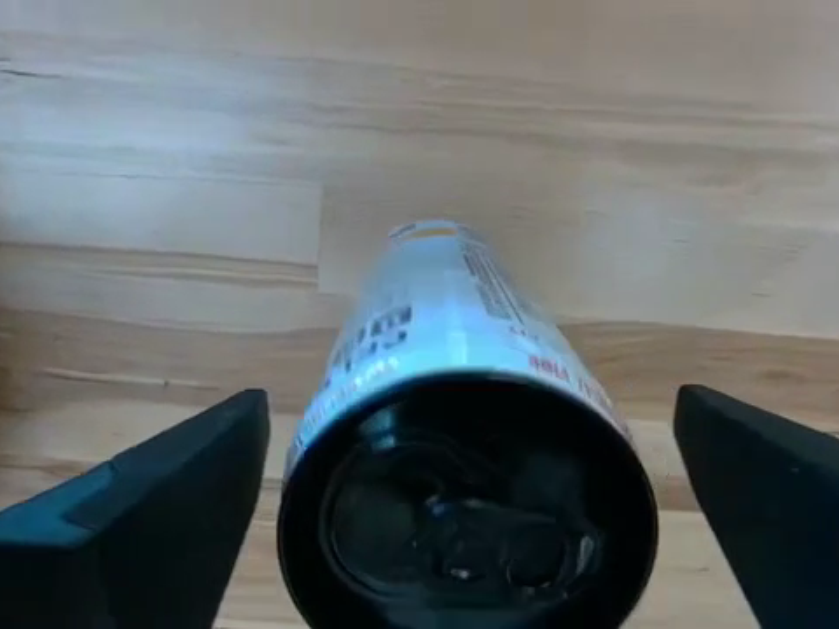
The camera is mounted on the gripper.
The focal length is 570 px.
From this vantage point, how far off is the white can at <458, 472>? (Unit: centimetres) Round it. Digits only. 8
